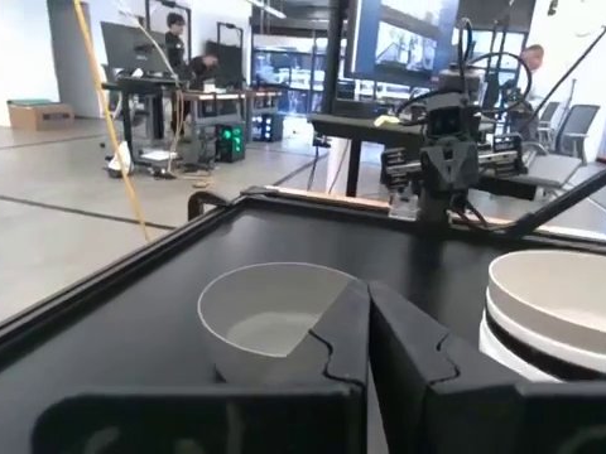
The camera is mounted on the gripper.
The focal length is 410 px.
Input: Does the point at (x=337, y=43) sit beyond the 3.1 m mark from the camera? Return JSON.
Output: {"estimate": false}
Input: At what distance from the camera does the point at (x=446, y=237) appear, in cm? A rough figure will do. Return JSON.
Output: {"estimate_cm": 74}
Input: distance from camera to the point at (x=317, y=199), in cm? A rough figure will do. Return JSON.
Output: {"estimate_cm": 86}
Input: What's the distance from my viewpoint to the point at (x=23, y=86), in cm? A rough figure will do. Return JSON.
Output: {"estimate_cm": 590}
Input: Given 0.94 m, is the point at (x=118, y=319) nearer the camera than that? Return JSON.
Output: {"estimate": true}
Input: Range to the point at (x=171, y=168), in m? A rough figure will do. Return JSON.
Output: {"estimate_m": 5.07}
